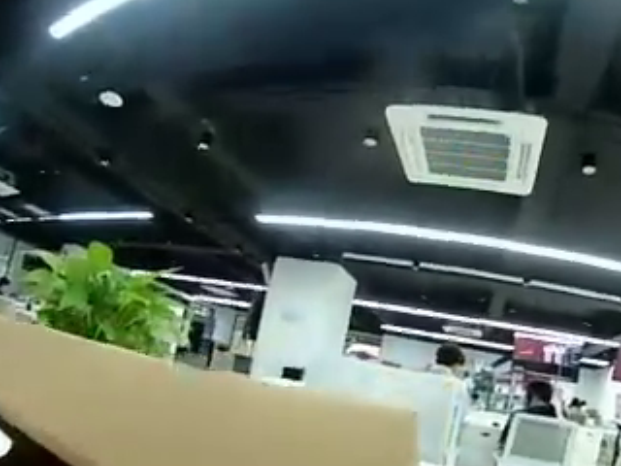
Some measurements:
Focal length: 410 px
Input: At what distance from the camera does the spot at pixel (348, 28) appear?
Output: 2098 millimeters.
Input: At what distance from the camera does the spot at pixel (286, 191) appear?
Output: 3950 millimeters.
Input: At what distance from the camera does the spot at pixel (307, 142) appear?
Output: 3181 millimeters.
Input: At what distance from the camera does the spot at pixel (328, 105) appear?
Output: 2749 millimeters.
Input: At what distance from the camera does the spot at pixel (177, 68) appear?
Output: 2670 millimeters.
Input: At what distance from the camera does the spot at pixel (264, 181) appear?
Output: 3887 millimeters.
